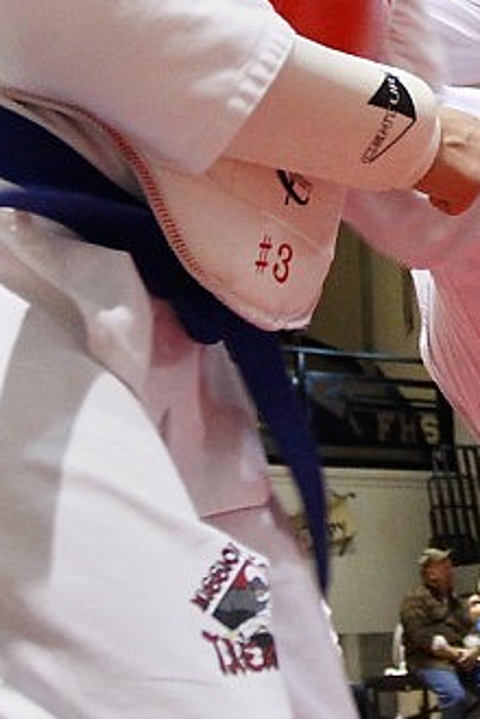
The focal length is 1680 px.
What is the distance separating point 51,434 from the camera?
1318 mm

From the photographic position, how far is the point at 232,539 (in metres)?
1.41

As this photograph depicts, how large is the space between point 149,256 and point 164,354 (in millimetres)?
88

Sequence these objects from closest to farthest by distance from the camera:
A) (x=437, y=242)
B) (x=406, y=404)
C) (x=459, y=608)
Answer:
(x=437, y=242) → (x=459, y=608) → (x=406, y=404)

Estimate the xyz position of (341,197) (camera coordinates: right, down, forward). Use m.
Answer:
(0.10, -0.16, 1.62)

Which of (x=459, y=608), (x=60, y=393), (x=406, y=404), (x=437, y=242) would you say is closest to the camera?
(x=60, y=393)

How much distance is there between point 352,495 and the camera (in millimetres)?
15348

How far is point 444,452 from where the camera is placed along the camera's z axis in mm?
16207

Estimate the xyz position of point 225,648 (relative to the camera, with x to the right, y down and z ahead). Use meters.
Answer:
(-0.01, 0.22, 1.29)

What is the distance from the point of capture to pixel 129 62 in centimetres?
134

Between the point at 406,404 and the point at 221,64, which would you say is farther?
the point at 406,404

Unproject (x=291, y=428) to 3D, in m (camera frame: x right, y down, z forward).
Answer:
(0.05, 0.06, 1.54)

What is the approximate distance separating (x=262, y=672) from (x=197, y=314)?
33cm

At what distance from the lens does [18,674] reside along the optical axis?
126 cm

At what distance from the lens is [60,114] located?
1457mm

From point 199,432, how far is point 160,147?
0.87 feet

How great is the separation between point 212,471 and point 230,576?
197mm

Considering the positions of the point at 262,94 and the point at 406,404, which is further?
the point at 406,404

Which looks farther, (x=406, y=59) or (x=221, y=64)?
(x=406, y=59)

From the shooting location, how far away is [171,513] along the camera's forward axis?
4.28 feet

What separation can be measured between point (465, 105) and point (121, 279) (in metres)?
1.02

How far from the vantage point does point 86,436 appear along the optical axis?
132 cm

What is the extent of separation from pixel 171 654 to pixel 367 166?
1.58ft
